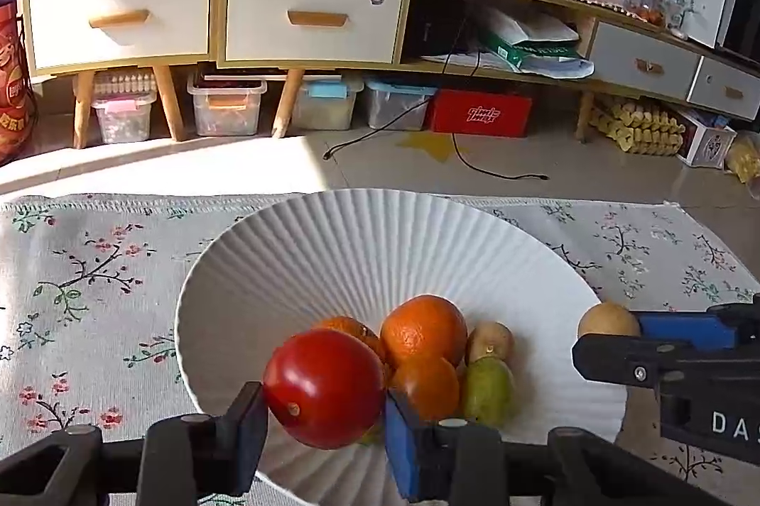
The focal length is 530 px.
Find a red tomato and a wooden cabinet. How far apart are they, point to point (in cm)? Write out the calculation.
Red tomato: pixel (324, 388), depth: about 13.7 cm
Wooden cabinet: pixel (212, 10), depth: about 91.2 cm
Gap across the image: about 58.3 cm
Depth gap = 91.2 - 13.7 = 77.5 cm
Distance = sqrt(gap across the image^2 + depth gap^2) = sqrt(58.3^2 + 77.5^2) = 97.0 cm
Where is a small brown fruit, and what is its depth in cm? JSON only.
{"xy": [489, 342], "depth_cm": 23.5}
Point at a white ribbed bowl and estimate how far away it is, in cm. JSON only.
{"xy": [310, 252], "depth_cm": 28.4}
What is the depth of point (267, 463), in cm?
17.4
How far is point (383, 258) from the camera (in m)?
0.296
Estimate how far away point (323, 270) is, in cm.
28.3
